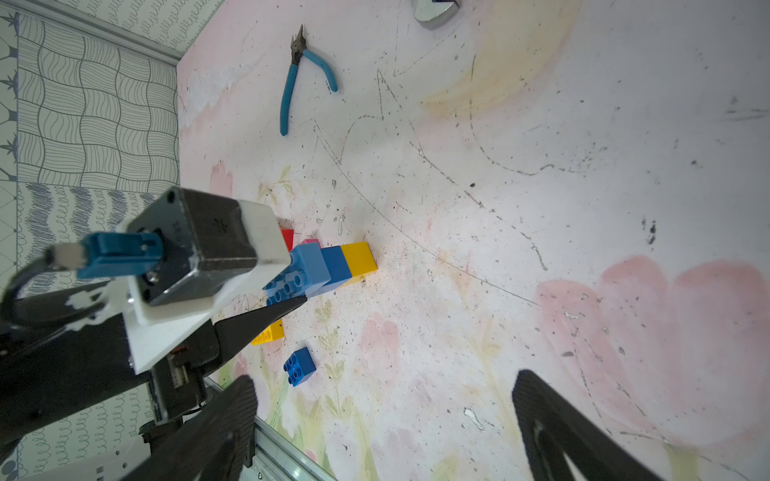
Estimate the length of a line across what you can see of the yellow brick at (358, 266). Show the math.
Actual size: about 3.5 cm
Opposite edges: (355, 243), (360, 280)
Apparent size = sqrt((360 - 355)^2 + (280 - 243)^2) = 37 px
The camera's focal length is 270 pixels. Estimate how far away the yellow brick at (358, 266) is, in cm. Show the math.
Depth = focal length * actual size / apparent size = 270 * 3.5 / 37 = 25.5 cm
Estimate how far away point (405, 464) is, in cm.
26.5
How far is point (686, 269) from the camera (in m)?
0.146
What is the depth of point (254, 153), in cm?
44.4
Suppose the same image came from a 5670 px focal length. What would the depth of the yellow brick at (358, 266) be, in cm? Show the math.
Depth = focal length * actual size / apparent size = 5670 * 3.5 / 37 = 536.4 cm
